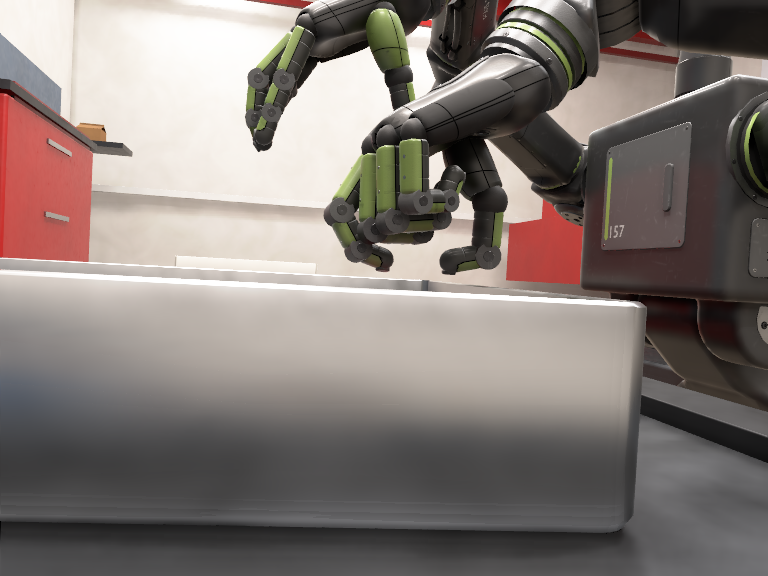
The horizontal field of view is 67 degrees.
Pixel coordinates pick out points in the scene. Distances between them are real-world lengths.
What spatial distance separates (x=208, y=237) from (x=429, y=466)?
5.657m

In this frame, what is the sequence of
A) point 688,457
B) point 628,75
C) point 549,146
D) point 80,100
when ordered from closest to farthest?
point 688,457 → point 549,146 → point 80,100 → point 628,75

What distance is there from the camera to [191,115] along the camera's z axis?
5.446m

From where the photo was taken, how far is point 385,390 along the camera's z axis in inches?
5.49

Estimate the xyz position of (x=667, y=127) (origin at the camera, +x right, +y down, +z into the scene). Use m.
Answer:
(0.341, -0.193, 0.697)

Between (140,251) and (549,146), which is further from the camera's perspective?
(140,251)

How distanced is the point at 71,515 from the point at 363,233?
0.740 ft

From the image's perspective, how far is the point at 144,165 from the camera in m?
5.375

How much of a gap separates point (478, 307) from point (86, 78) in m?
6.085

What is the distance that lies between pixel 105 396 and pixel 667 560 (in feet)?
0.449

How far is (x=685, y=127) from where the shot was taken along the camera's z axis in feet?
2.181

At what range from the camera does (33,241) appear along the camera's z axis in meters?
2.682

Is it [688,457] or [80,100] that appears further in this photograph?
[80,100]

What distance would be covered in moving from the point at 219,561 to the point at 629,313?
0.111m

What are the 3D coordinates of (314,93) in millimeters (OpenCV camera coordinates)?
(-681, -1905, 5678)

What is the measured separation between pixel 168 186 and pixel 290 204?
1139mm

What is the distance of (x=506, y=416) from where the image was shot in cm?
14.2

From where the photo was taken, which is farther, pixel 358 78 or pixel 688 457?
pixel 358 78

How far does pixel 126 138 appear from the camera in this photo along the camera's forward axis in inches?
209.99

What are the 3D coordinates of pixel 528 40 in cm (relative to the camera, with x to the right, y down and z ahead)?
(8.2, -14.0, 32.9)

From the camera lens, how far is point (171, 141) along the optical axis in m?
5.417

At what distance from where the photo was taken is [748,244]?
23.94 inches

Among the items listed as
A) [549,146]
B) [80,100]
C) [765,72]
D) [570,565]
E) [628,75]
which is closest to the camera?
[570,565]
